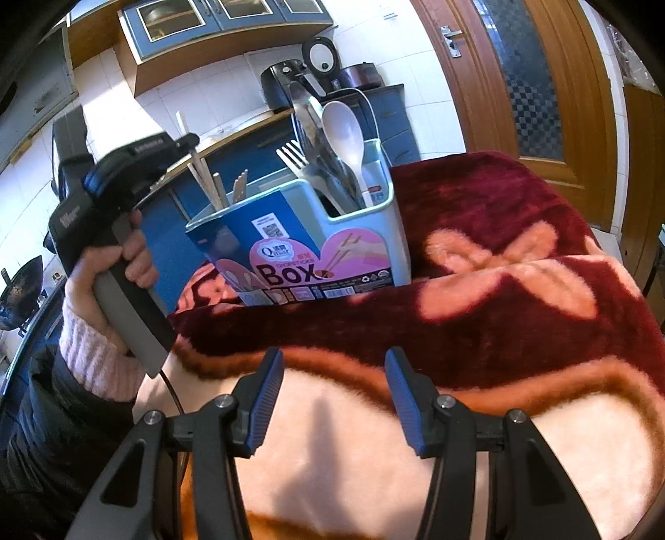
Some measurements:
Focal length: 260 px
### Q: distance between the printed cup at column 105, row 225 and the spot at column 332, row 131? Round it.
I don't see a printed cup.

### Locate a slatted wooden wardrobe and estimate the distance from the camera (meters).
I can't tell, because I don't see any slatted wooden wardrobe.

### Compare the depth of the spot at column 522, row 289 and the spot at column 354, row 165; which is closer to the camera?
the spot at column 522, row 289

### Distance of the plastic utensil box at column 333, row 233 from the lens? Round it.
about 0.18 meters

